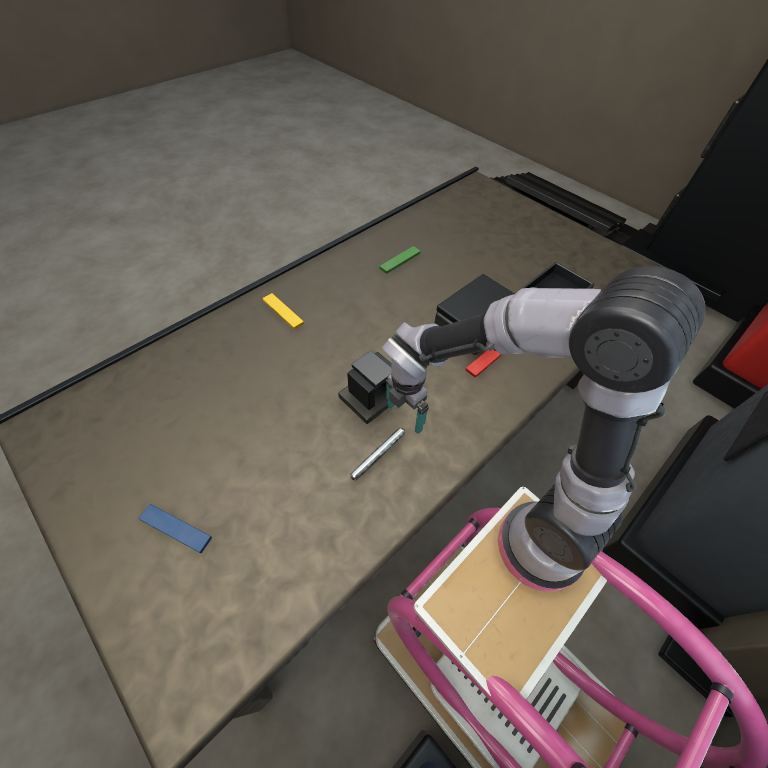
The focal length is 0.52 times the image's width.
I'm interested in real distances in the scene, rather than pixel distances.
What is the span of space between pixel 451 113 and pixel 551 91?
1.114 m

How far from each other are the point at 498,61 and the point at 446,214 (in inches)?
107.86

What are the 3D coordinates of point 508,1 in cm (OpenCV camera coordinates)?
(99.7, -306.3, 334.4)

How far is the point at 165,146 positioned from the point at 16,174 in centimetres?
121.8

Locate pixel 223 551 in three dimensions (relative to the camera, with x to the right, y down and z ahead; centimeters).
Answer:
(-40.9, 42.7, 106.5)

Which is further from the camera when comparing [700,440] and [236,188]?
[236,188]

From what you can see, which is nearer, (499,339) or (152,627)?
(499,339)

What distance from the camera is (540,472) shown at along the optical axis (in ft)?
6.885

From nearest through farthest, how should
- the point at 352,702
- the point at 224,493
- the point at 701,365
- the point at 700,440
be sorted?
the point at 224,493
the point at 352,702
the point at 700,440
the point at 701,365

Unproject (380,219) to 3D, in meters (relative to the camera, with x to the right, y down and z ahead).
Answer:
(-0.016, -0.745, 1.893)

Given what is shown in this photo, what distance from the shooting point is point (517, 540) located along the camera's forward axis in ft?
2.730

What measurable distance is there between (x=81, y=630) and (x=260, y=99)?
16.358 feet

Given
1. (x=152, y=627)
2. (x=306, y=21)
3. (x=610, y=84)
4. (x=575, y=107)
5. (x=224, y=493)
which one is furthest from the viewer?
(x=306, y=21)

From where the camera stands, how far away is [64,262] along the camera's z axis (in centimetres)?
291.5

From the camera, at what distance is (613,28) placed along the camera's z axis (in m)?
2.958

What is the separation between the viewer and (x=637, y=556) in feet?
5.609

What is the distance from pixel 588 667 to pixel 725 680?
3.325ft

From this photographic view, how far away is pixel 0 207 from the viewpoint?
3268 mm

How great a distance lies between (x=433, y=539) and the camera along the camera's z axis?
189.5 centimetres

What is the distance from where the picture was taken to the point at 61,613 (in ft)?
5.534

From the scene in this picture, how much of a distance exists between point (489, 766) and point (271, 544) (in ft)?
3.379

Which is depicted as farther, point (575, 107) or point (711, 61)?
point (575, 107)

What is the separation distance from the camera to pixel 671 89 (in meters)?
2.910
